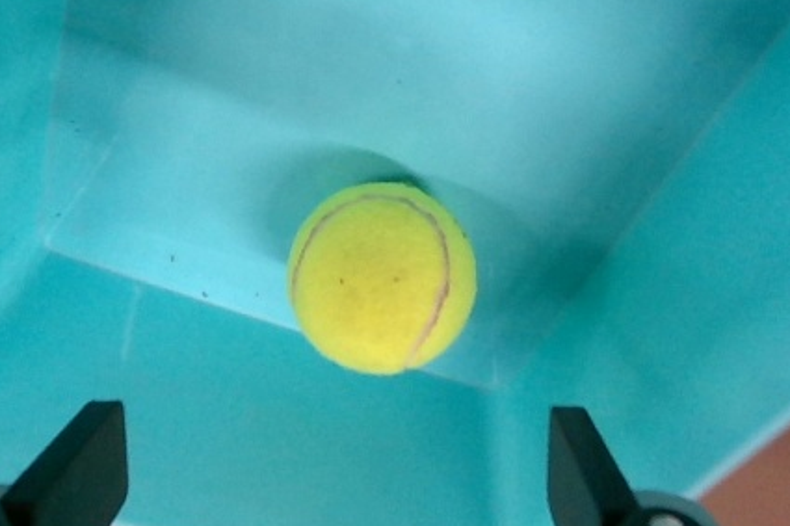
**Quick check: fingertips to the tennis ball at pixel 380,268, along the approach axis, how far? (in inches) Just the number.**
2.2

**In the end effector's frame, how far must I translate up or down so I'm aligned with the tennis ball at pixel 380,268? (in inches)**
0.8 up

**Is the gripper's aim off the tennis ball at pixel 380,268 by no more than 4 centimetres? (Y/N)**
Y

